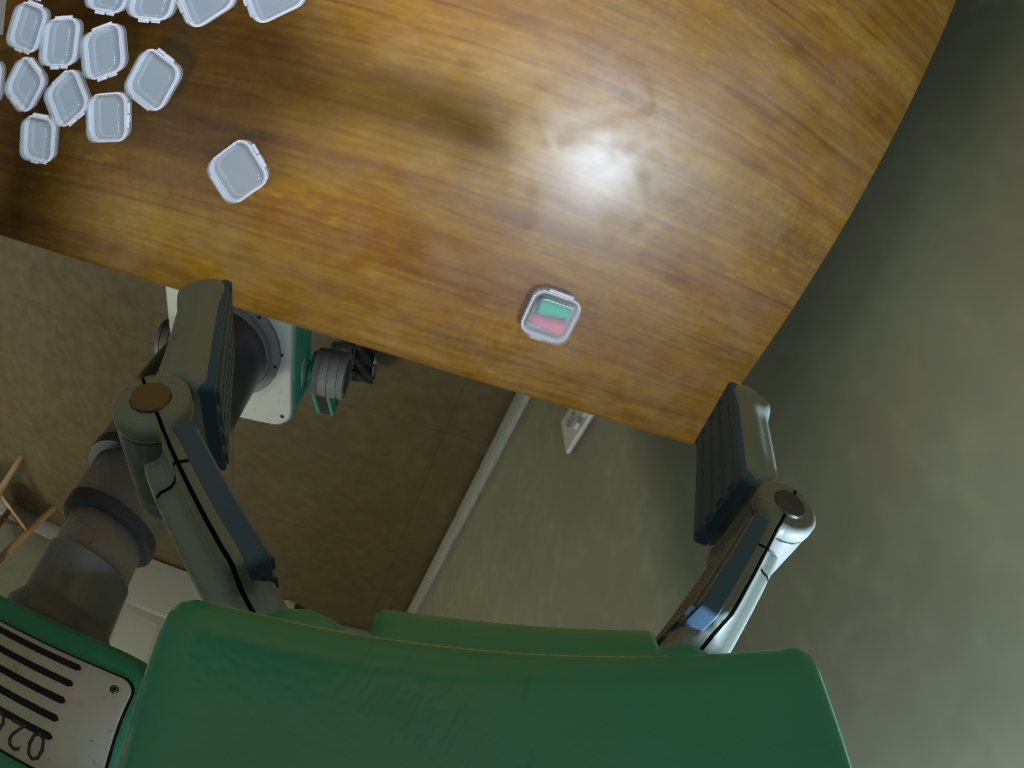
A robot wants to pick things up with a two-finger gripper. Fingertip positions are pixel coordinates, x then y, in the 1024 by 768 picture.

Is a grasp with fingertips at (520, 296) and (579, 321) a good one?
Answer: Yes

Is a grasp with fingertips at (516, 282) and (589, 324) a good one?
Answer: Yes

